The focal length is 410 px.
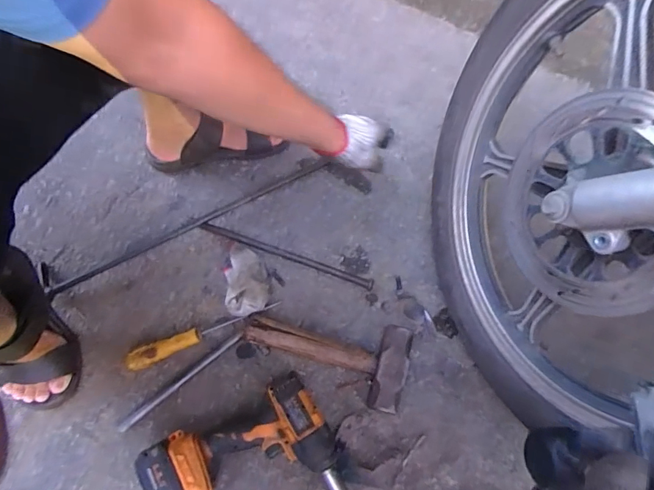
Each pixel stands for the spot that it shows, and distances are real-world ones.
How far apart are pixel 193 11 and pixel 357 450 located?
57.4 centimetres

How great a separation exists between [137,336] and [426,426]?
0.470 metres

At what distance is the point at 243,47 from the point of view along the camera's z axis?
368 mm

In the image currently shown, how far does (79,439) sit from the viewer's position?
0.618 meters

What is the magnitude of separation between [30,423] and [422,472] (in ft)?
1.922

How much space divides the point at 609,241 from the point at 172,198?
0.661m

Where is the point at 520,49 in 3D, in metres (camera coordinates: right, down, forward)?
(0.236, -0.239, 0.503)

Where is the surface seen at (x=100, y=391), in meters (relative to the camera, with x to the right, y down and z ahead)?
(-0.344, 0.223, 0.630)

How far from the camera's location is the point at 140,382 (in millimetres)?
636

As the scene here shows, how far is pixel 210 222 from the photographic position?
2.370ft

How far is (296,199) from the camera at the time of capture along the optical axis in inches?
29.48

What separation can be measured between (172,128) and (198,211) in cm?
14.6

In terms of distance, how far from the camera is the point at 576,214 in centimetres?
36.4

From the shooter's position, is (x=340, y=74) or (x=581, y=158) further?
(x=340, y=74)

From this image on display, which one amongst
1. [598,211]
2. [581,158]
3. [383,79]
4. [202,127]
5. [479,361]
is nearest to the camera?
[598,211]

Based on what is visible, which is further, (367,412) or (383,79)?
(383,79)

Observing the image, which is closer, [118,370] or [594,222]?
[594,222]

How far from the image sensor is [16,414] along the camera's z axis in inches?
24.22

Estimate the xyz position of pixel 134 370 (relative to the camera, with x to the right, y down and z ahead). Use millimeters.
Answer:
(-292, 190, 628)

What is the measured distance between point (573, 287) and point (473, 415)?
0.942ft

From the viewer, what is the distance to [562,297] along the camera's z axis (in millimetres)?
436

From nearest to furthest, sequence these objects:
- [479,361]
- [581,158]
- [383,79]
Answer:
1. [581,158]
2. [479,361]
3. [383,79]

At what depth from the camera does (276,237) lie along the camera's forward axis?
72.5 cm
